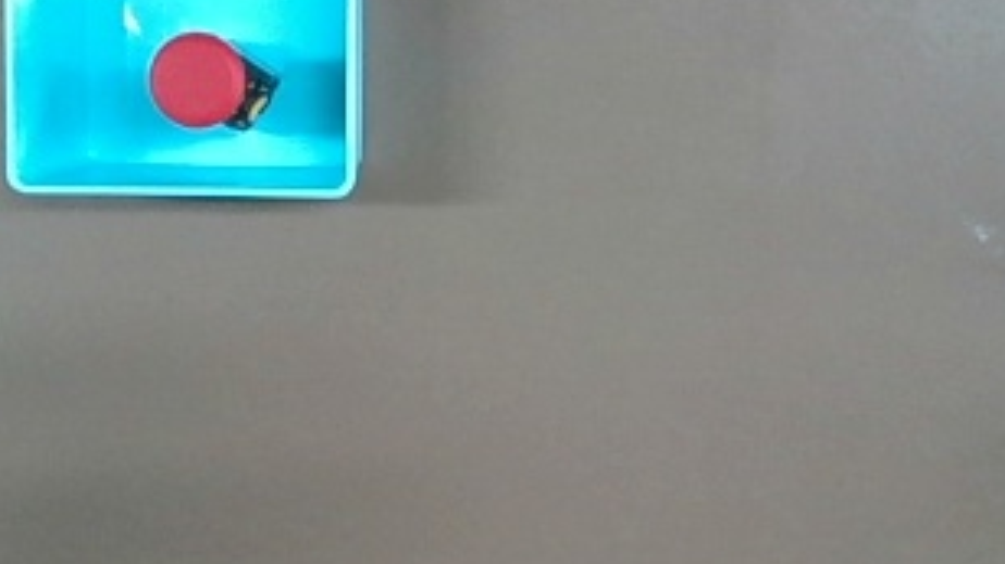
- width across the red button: 0.038 m.
